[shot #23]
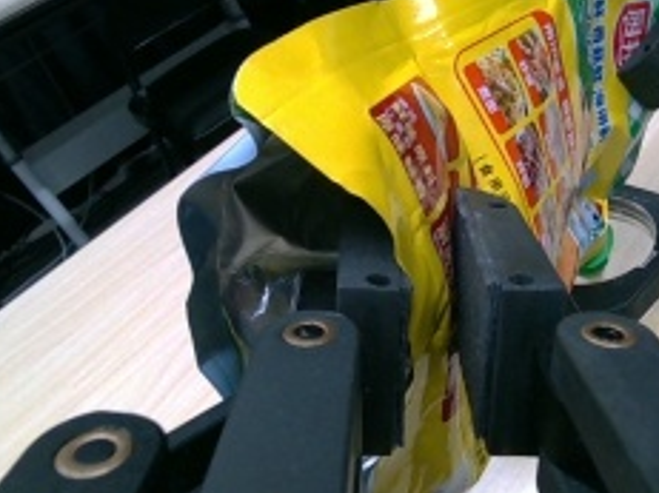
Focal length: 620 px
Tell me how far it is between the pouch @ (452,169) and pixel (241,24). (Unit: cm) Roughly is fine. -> 176 centimeters
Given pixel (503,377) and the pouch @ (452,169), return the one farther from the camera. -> The pouch @ (452,169)
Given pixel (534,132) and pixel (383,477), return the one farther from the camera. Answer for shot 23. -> Pixel (534,132)
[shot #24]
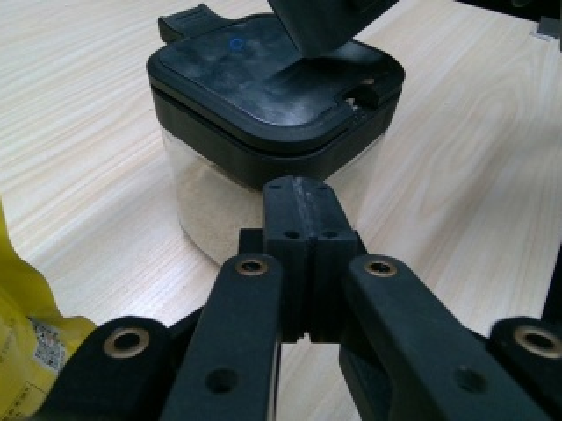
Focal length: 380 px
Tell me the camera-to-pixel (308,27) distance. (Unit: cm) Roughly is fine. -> 11 centimeters
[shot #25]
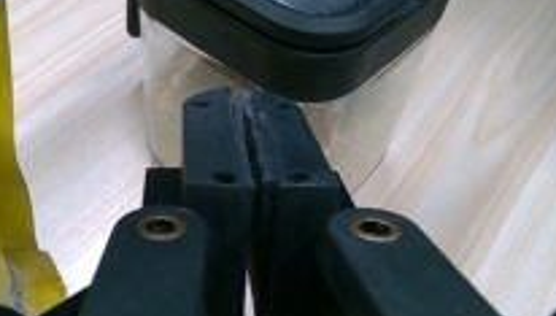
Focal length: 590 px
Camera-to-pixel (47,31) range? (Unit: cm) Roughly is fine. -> 26 centimeters
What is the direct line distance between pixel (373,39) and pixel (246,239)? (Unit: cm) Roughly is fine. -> 8 centimeters
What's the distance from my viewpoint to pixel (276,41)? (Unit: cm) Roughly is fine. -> 14 centimeters
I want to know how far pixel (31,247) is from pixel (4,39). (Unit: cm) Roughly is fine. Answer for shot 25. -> 6 centimeters
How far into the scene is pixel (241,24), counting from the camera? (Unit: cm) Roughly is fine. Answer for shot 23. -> 175 centimeters
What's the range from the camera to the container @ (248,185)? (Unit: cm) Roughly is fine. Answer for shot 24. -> 12 centimeters
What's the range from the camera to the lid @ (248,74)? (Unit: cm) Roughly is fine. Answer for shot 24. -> 12 centimeters
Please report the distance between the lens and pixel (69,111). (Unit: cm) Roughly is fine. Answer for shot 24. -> 25 centimeters
